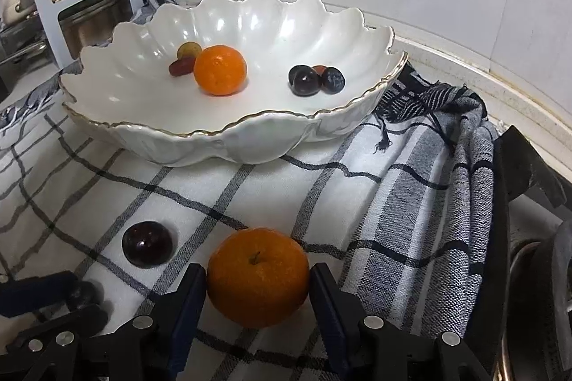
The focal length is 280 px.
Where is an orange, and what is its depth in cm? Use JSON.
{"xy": [259, 274], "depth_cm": 10.1}
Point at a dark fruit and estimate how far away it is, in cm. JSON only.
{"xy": [147, 246], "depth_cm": 13.0}
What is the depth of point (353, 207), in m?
0.161
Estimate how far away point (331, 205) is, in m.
0.160
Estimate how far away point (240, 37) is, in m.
0.284
